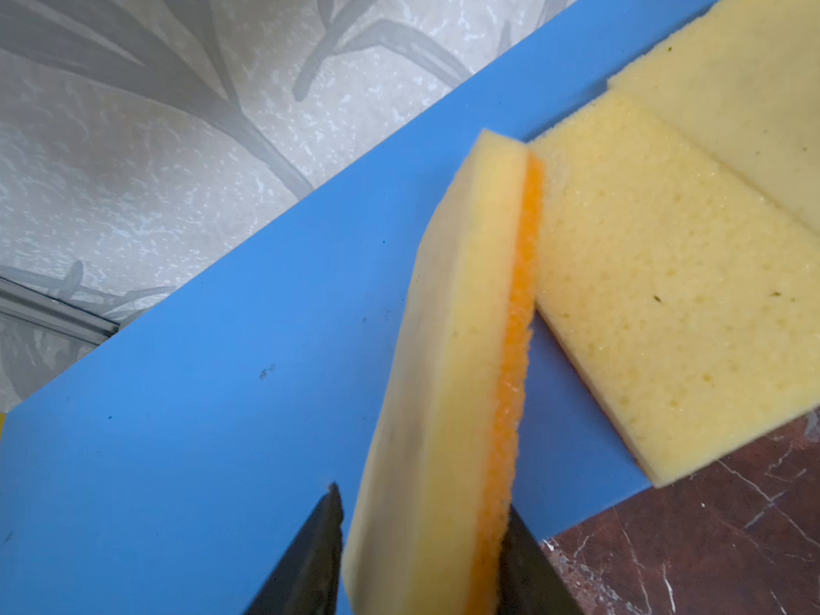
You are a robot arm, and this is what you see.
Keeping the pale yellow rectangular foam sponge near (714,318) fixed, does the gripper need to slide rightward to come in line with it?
Yes
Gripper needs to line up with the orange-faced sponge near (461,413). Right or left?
Right
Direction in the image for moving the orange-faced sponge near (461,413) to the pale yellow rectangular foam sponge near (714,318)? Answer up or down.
Up
